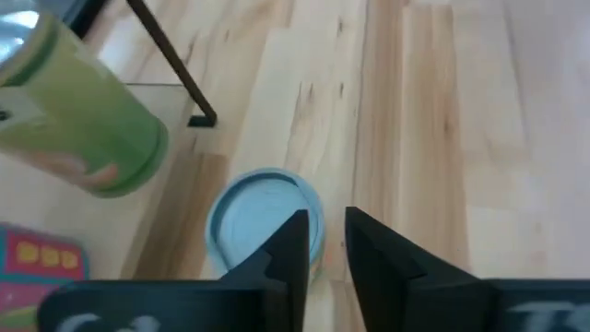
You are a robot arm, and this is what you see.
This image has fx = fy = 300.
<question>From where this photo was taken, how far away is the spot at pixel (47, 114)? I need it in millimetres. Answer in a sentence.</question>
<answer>The spot at pixel (47, 114) lies at roughly 126mm from the camera.</answer>
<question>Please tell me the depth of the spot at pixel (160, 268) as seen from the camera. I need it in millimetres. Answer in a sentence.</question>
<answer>The scene depth at the spot at pixel (160, 268) is 210mm.</answer>
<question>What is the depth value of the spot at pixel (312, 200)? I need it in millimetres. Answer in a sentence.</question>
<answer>The spot at pixel (312, 200) sits 164mm from the camera.</answer>
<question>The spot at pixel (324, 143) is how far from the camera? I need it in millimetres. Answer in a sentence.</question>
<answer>The spot at pixel (324, 143) sits 234mm from the camera.</answer>
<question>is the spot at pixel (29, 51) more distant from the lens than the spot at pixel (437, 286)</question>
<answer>yes</answer>
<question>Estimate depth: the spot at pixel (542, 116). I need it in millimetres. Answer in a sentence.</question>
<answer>Judging by eye, the spot at pixel (542, 116) is 216mm from the camera.</answer>
